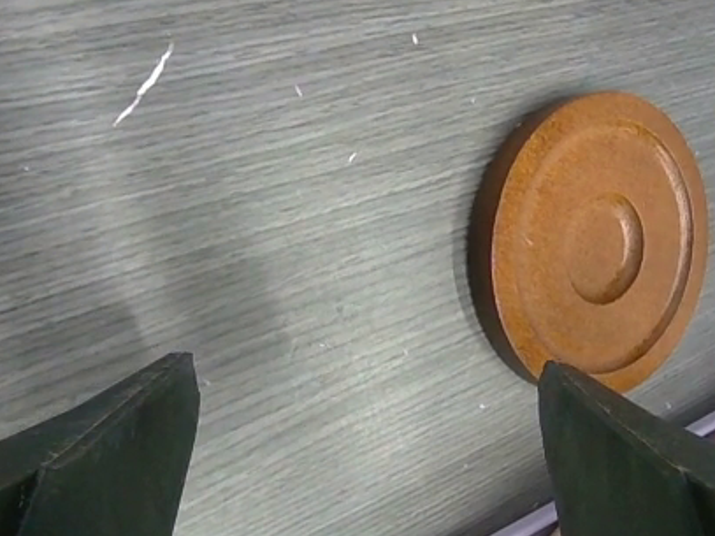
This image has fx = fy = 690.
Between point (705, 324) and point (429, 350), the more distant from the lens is point (705, 324).
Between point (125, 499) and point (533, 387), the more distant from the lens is point (533, 387).
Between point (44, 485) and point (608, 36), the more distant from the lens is point (608, 36).
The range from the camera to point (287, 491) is 20cm.
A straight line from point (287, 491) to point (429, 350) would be 6cm long.
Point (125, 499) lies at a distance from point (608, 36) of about 23cm.
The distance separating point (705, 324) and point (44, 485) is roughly 28cm.
